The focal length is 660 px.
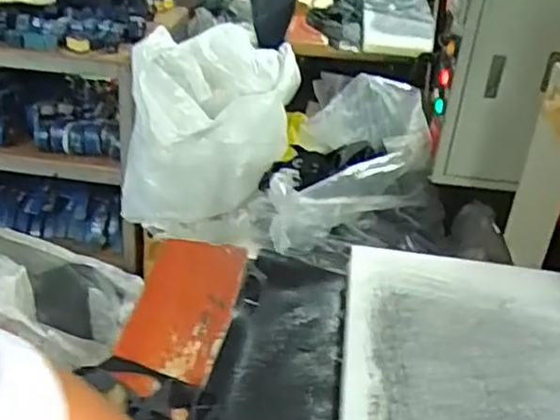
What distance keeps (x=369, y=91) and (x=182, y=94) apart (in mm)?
406

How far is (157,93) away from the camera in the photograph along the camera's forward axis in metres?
1.312

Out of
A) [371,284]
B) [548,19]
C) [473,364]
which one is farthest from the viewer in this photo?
[548,19]

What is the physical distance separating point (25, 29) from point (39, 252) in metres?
0.539

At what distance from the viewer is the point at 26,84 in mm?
1505

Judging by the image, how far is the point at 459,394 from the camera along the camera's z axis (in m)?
0.652

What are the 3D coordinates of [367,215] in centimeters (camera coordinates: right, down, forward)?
(17.2, 1.1, 131.3)

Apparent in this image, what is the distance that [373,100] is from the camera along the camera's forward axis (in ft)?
4.806

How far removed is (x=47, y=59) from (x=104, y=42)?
0.165 metres

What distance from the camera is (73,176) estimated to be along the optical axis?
1.554 metres

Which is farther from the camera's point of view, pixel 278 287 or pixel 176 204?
pixel 176 204

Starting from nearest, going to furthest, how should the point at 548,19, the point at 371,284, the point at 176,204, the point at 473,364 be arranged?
the point at 473,364 → the point at 371,284 → the point at 548,19 → the point at 176,204

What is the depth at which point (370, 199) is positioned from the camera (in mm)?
1302

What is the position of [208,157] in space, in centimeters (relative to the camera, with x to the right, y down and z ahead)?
(-15.1, -11.1, 139.4)

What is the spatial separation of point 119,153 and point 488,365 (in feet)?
3.433

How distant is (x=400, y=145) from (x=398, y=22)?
54.9 centimetres

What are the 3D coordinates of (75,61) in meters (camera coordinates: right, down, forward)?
(-0.412, -0.298, 1.317)

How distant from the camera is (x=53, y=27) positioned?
134.6cm

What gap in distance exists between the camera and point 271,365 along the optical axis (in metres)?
0.704

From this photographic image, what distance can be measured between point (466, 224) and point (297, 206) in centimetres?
54.7

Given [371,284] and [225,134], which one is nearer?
[371,284]

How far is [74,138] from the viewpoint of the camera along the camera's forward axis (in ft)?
4.946
